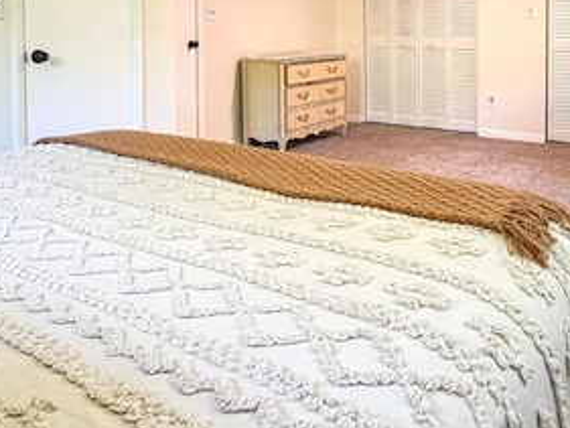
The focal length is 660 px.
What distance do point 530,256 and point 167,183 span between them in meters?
0.84

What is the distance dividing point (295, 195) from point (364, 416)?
2.55 feet

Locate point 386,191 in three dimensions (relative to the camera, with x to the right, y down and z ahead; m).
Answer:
(0.21, -0.05, 1.38)

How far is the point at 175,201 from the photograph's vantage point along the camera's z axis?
4.60 feet

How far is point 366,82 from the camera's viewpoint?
694cm

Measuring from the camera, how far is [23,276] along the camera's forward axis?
0.99m

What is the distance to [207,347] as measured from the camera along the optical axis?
784 millimetres

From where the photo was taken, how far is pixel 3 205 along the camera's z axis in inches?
54.0

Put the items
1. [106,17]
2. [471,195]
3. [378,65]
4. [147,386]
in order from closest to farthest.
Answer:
[147,386]
[471,195]
[106,17]
[378,65]

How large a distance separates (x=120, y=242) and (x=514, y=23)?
18.1 ft

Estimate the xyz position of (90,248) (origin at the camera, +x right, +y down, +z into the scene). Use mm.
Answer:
(-326, 54, 1113)

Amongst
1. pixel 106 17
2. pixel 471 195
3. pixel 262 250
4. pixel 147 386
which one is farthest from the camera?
pixel 106 17

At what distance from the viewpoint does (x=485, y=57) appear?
19.8 ft

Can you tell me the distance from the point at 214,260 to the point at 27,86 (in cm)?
242

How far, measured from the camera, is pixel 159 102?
3.75 meters

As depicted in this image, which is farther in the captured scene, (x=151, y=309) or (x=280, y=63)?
(x=280, y=63)

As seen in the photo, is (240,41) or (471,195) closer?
(471,195)

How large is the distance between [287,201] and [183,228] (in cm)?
27

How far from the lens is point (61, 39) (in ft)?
10.5

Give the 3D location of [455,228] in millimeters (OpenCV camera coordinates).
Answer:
(302, 21, 1182)

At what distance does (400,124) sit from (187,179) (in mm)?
5440

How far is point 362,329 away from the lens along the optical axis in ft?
2.74

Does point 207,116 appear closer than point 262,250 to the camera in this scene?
No
